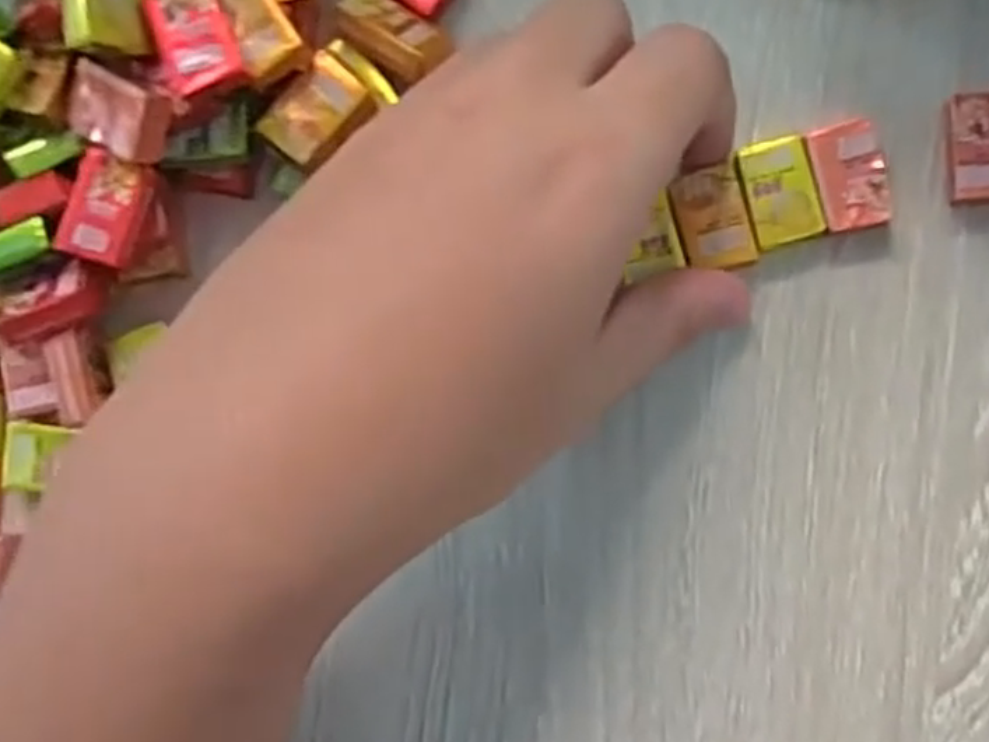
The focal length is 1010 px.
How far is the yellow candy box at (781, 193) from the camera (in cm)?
24.6
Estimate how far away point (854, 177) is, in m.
0.244
